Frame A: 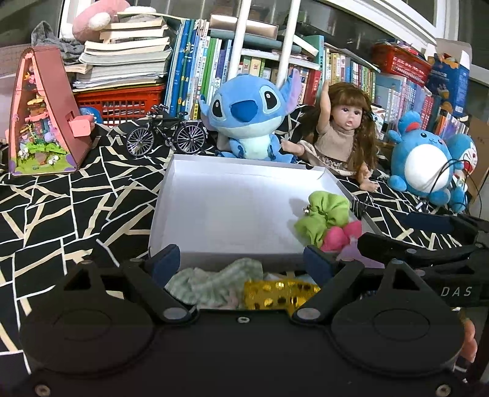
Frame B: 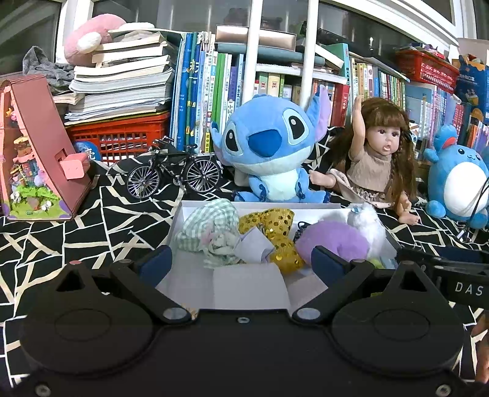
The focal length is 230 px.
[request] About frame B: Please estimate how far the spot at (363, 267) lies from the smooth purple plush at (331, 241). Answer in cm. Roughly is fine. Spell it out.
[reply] fifteen centimetres
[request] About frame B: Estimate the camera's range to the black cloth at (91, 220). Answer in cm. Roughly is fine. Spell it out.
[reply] thirty-one centimetres
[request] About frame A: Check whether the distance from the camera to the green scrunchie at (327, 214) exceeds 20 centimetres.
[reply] yes
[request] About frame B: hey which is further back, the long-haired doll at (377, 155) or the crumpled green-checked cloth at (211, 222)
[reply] the long-haired doll
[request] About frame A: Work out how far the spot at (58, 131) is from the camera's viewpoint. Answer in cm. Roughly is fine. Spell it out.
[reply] thirty centimetres
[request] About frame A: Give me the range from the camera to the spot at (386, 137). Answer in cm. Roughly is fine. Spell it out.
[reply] fifty-seven centimetres
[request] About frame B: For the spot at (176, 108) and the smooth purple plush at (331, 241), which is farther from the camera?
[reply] the spot at (176, 108)
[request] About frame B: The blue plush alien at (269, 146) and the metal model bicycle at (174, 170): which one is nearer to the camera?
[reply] the blue plush alien
